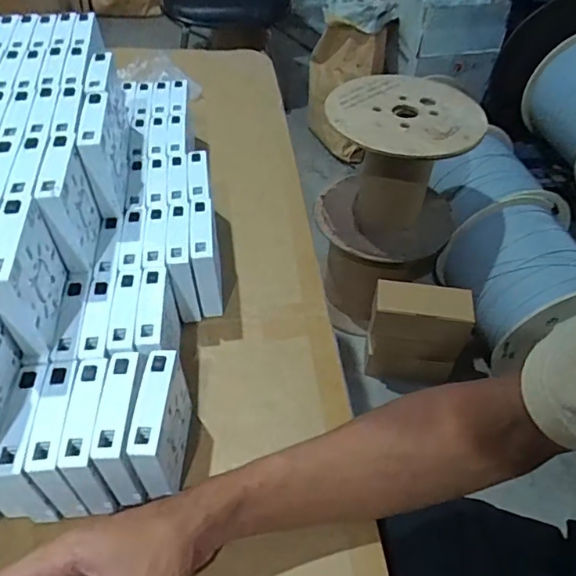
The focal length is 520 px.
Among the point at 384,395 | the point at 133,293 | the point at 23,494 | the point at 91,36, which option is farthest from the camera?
the point at 384,395

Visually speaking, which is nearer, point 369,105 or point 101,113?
point 101,113

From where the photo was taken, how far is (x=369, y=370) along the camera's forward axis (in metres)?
1.323

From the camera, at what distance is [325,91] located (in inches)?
73.42

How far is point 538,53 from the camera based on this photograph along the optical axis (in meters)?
1.729

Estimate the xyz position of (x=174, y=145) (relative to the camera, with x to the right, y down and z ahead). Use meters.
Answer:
(-0.128, -0.162, 0.595)

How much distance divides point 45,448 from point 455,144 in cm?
95.1

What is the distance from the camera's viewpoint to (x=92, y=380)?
0.386m

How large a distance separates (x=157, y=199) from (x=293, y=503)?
1.063 feet

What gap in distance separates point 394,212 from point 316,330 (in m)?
0.824

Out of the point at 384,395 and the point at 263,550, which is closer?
the point at 263,550

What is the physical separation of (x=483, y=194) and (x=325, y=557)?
1184 millimetres

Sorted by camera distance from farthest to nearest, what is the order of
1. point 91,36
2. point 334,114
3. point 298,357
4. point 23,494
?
point 334,114 → point 91,36 → point 298,357 → point 23,494

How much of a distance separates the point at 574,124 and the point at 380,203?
0.762 m

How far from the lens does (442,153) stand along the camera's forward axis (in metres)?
1.034

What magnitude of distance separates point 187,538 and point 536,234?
117.0cm

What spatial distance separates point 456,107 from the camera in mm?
1138

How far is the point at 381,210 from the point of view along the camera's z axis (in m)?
1.272

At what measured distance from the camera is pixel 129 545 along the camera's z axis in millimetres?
312

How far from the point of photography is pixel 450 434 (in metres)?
0.384

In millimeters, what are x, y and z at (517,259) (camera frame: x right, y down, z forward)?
(535, -67, 1222)

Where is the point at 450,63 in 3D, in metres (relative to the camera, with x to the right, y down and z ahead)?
(0.553, -0.766, 1.786)

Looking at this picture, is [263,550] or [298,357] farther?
[298,357]
